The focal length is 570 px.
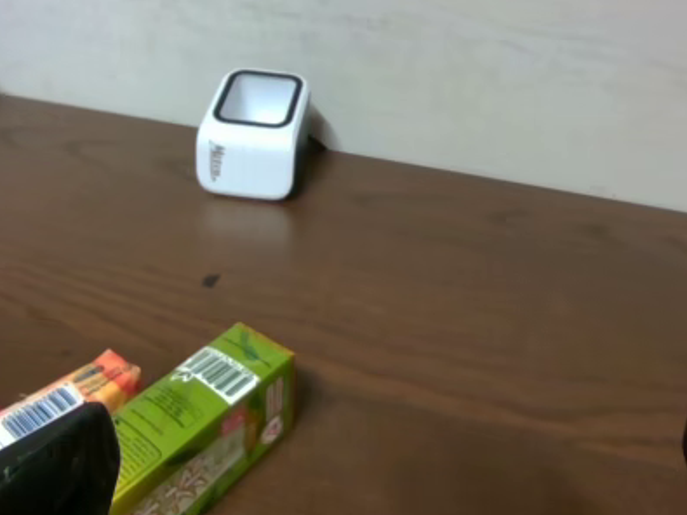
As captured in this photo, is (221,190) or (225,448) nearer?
(225,448)

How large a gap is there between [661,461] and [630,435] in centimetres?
2.0

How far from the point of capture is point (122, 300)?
1.263ft

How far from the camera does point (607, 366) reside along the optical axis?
35.7 cm

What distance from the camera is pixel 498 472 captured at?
0.29 metres

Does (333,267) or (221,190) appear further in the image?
(221,190)

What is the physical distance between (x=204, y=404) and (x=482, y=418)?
0.519 feet

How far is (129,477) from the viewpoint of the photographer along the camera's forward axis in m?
0.21

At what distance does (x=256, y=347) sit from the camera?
27.4cm

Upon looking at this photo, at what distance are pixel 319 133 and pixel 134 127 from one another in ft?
0.68

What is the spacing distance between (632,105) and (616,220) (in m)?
0.11

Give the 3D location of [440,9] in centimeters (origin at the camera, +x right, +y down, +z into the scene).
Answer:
(9.1, -22.9, 50.8)

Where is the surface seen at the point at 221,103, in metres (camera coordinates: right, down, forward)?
(-0.107, -0.137, 0.507)

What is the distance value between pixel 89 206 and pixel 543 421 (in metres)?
0.39

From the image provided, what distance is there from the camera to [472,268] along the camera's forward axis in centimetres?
44.3

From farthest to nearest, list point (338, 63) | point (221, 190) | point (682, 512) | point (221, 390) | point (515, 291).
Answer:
1. point (338, 63)
2. point (221, 190)
3. point (515, 291)
4. point (682, 512)
5. point (221, 390)

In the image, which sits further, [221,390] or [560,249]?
[560,249]

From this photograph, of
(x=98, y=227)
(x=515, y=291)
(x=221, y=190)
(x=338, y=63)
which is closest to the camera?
(x=515, y=291)

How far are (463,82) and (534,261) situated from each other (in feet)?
0.65

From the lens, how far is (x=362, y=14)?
1.744 feet

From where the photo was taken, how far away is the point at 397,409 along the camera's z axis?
1.044ft

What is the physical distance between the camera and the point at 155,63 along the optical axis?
2.032 feet

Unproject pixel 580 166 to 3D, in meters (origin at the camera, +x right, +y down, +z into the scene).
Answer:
(0.241, -0.093, 0.551)
